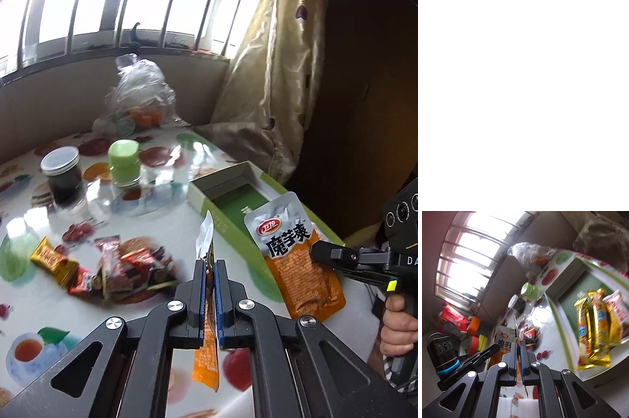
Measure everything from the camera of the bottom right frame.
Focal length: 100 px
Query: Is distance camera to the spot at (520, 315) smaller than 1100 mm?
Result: Yes.
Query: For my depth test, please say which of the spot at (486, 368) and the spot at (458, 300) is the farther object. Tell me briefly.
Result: Farther: the spot at (458, 300)
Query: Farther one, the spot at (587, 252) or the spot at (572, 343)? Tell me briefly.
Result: The spot at (587, 252).
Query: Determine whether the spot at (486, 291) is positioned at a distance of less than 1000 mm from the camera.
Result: Yes.
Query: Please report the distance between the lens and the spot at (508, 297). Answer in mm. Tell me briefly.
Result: Approximately 725 mm.
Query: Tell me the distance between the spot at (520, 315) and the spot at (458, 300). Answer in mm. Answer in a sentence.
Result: They're about 762 mm apart.
